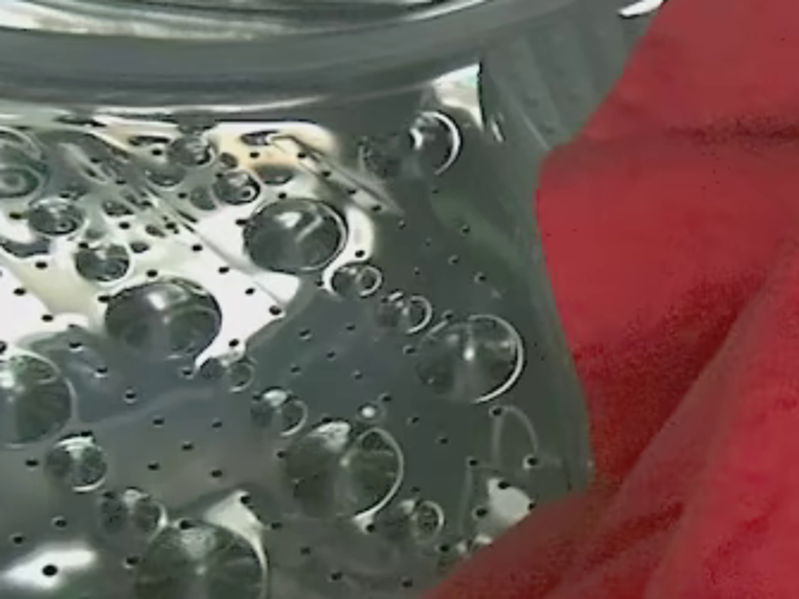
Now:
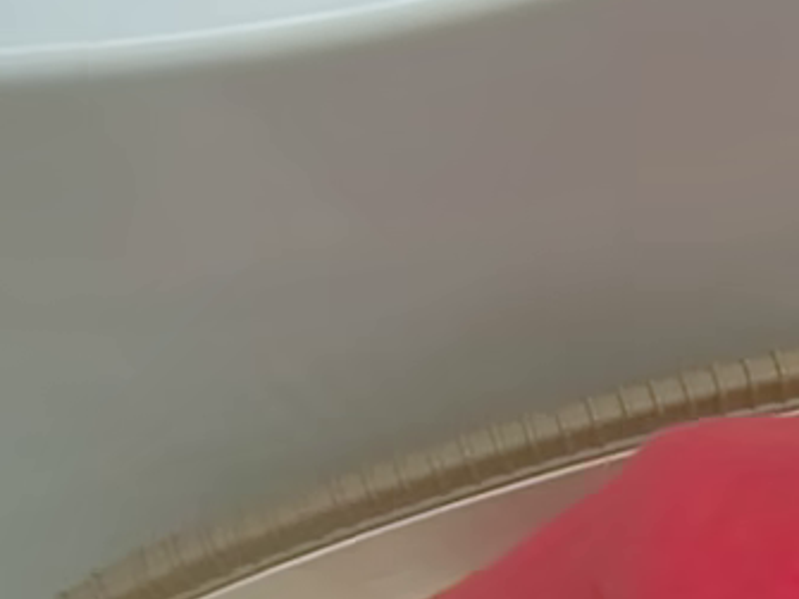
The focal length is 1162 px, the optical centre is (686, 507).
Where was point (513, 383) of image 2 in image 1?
out of view
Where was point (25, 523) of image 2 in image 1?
out of view
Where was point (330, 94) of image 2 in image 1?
out of view
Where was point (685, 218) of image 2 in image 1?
out of view
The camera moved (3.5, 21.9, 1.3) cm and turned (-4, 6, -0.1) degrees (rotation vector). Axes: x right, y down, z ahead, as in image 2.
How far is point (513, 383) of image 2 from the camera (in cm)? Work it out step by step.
Same point in image 1: out of view, so can't triangulate
Estimated depth ~ 25.3 cm
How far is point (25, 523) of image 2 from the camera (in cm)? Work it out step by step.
Same point in image 1: out of view, so can't triangulate
Estimated depth ~ 24.4 cm
